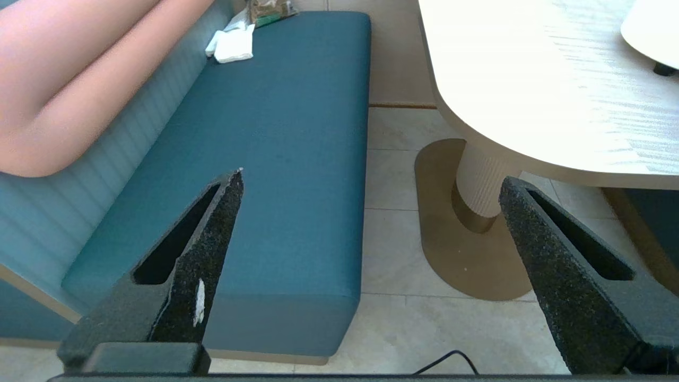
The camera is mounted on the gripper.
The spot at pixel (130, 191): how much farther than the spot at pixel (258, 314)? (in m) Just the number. 0.100
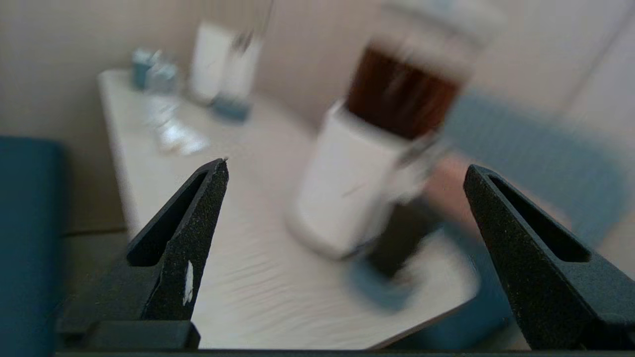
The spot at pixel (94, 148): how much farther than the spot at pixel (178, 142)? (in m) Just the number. 0.358
